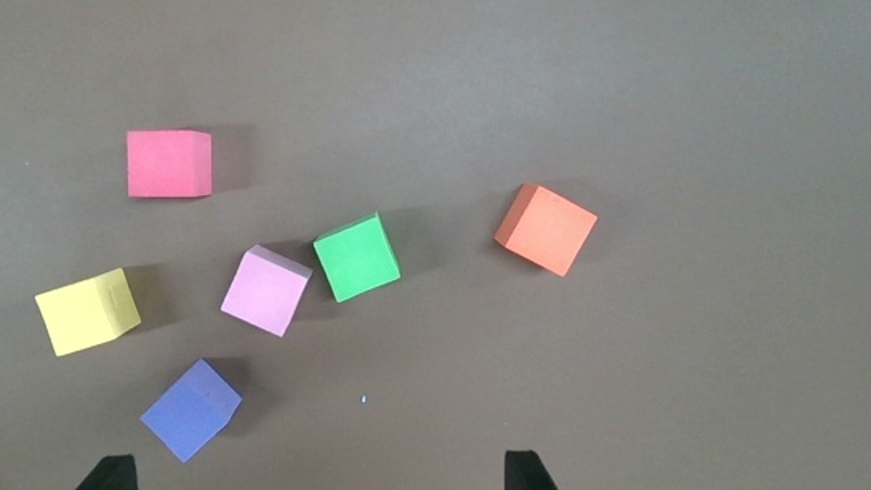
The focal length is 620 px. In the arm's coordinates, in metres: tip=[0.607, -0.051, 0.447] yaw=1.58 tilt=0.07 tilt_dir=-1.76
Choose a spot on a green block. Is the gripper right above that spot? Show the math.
Green block: at (356, 255)
Where the gripper would land: (375, 259)
Gap right in the image ~ -0.017 m
Gap up in the image ~ 0.003 m
Image right, in the arm's axes = (cos(yaw), sin(yaw)) = (cos(1.58), sin(1.58)) = (-0.009, 1.000)
Image up, in the arm's axes = (-sin(yaw), cos(yaw)) = (-1.000, -0.009)
Move = gap right * image right + gap up * image up = -0.017 * (-0.009, 1.000) + 0.003 * (-1.000, -0.009) = (-0.003, -0.017) m
New position = tip + move = (0.607, -0.051) + (-0.003, -0.017) = (0.604, -0.068) m
Distance to move = sqrt((-0.003)**2 + (-0.017)**2) = 0.017 m
Lined up (within 0.02 m)? 0.017 < 0.02, so yes
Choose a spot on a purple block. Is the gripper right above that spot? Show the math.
Purple block: at (200, 404)
Where the gripper would land: (375, 259)
Gap right in the image ~ -0.164 m
Gap up in the image ~ -0.136 m
Image right, in the arm's axes = (cos(yaw), sin(yaw)) = (cos(1.58), sin(1.58)) = (-0.009, 1.000)
Image up, in the arm's axes = (-sin(yaw), cos(yaw)) = (-1.000, -0.009)
Move = gap right * image right + gap up * image up = -0.164 * (-0.009, 1.000) + (-0.136) * (-1.000, -0.009) = (0.137, -0.163) m
New position = tip + move = (0.607, -0.051) + (0.137, -0.163) = (0.744, -0.214) m
Distance to move = sqrt(0.137**2 + (-0.163)**2) = 0.213 m
Lined up (within 0.02 m)? 0.213 >= 0.02, so no
